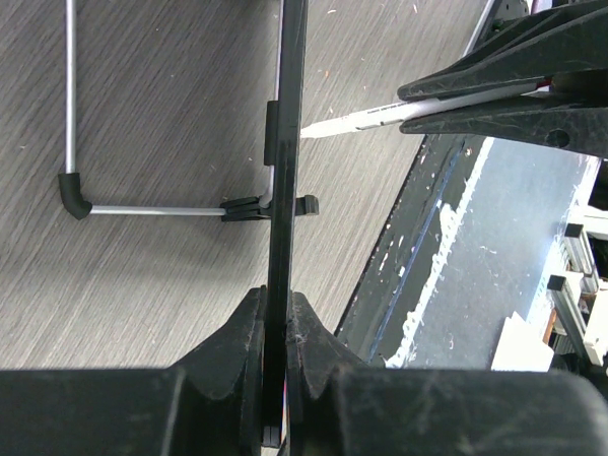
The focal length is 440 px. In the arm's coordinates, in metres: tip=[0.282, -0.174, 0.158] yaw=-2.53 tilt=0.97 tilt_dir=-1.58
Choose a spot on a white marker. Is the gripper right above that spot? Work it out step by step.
White marker: pixel (392, 114)
Spot straight below the gripper: (113, 250)
Error right in the image: about 0.106 m
Error up in the image: about 0.076 m
Image right, in the arm's axes = (cos(yaw), sin(yaw)) = (cos(-2.53), sin(-2.53)) = (-0.819, -0.574)
Image up, in the arm's axes = (-sin(yaw), cos(yaw)) = (0.574, -0.819)
Move = error right * image right + error up * image up = 0.106 * (-0.819, -0.574) + 0.076 * (0.574, -0.819) = (-0.043, -0.123) m
Goal = tip + move = (0.282, -0.174) + (-0.043, -0.123) = (0.239, -0.297) m
Length of the move = sqrt((-0.043)^2 + (-0.123)^2) = 0.130 m
Lined up (within 0.02 m)? 0.130 >= 0.02, so no
